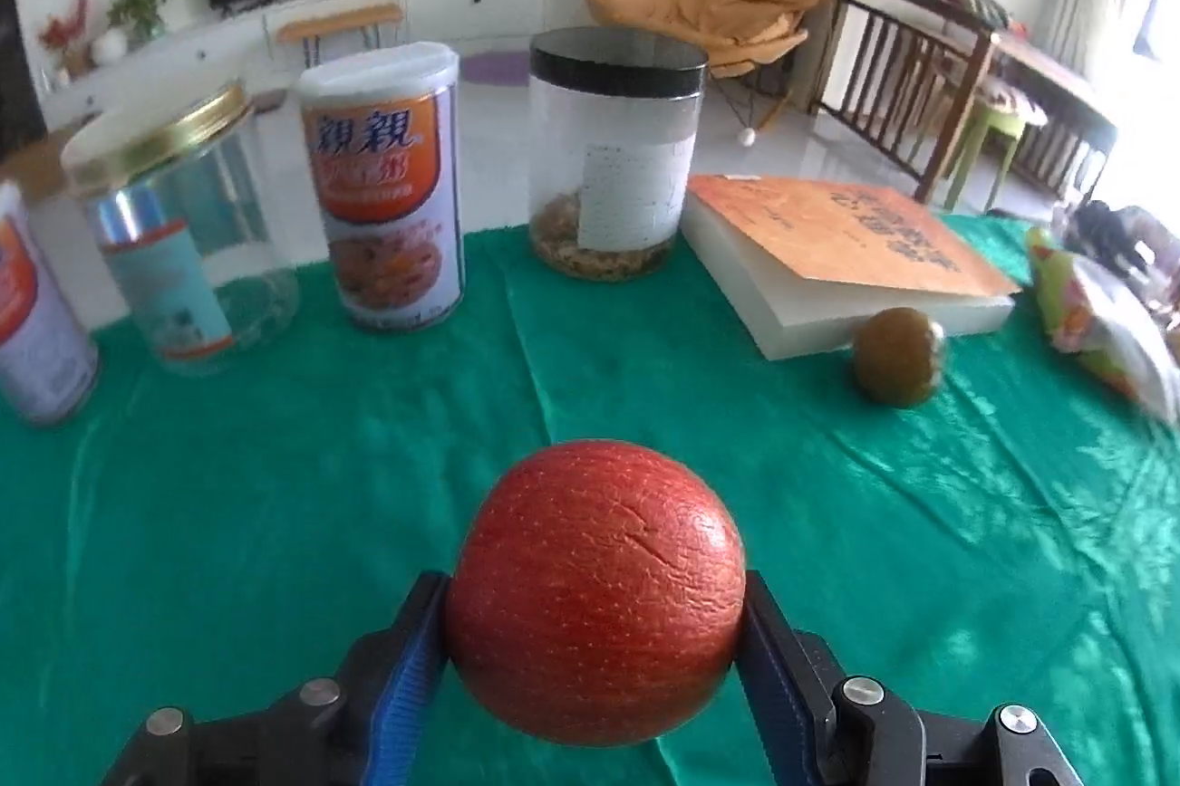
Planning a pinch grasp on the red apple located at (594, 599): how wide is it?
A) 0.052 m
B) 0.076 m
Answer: A
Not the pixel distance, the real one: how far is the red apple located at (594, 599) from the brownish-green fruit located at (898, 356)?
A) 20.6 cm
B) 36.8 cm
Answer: A
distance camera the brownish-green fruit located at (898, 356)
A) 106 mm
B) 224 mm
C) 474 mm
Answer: B
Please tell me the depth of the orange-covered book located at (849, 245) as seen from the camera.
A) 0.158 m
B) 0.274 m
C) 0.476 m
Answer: B
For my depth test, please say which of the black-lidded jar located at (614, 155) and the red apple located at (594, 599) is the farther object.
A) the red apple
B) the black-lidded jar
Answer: B
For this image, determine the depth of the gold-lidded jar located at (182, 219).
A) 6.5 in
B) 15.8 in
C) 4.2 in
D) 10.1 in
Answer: A
